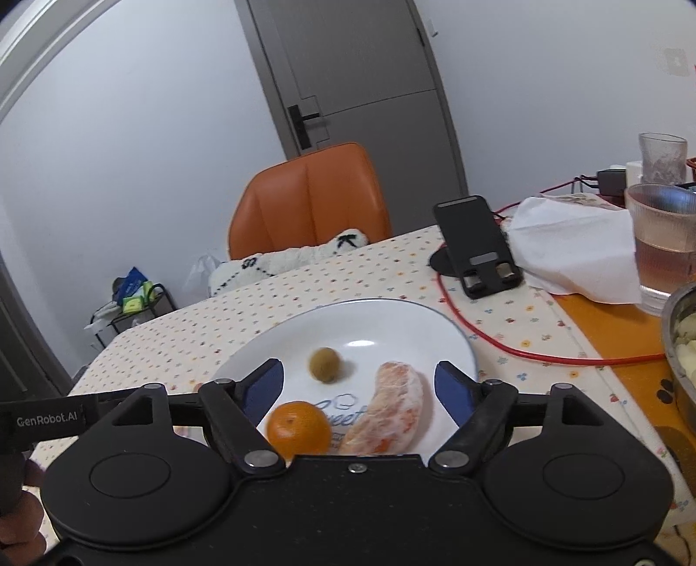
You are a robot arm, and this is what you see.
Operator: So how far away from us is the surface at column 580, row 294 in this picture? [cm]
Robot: 24.9 centimetres
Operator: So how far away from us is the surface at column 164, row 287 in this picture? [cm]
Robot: 173.6 centimetres
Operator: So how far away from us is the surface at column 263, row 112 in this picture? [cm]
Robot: 141.5 centimetres
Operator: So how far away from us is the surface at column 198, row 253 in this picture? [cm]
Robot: 169.9 centimetres
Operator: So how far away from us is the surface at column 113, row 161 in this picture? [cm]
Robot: 138.7 centimetres
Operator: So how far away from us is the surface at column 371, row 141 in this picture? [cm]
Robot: 152.7 centimetres
